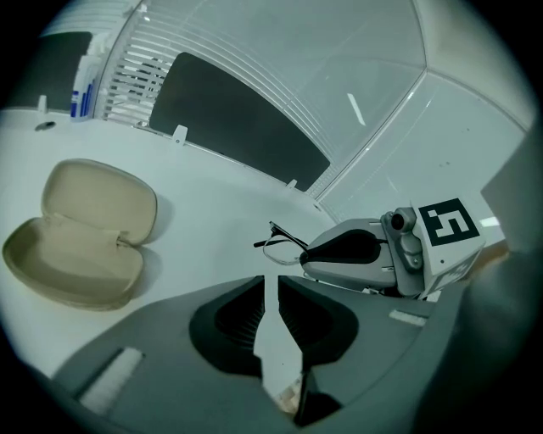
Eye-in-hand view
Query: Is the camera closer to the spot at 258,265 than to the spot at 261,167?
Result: yep
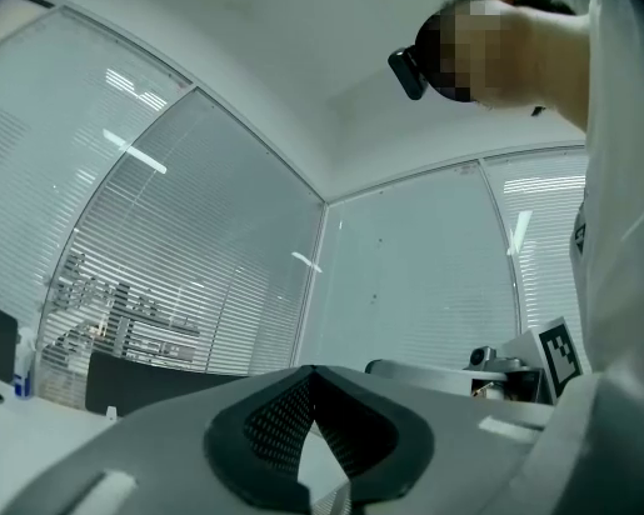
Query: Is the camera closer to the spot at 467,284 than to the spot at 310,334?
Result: yep
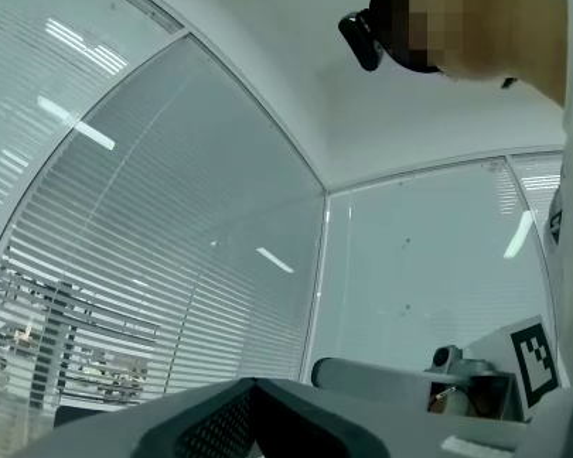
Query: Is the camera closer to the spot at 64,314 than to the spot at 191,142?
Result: yep
